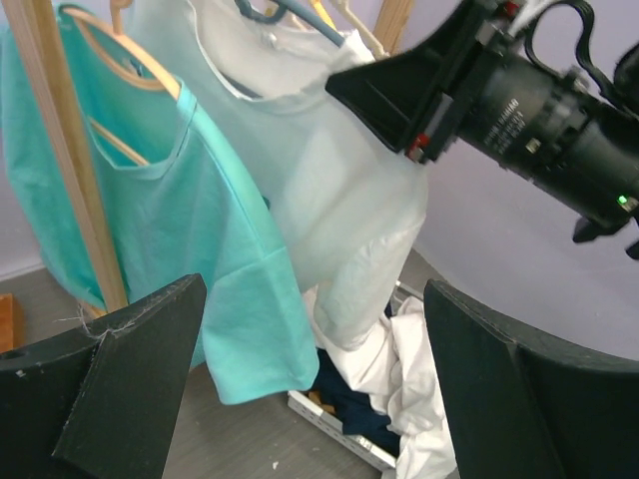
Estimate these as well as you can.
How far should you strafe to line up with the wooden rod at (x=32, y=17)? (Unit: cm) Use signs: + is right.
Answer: -18.9
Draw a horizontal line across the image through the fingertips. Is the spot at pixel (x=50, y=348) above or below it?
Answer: below
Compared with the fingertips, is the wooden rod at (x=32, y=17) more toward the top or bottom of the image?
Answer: top
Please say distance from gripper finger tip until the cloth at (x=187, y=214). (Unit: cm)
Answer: 25.2
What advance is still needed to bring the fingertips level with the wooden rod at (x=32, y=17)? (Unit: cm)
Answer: 19.5
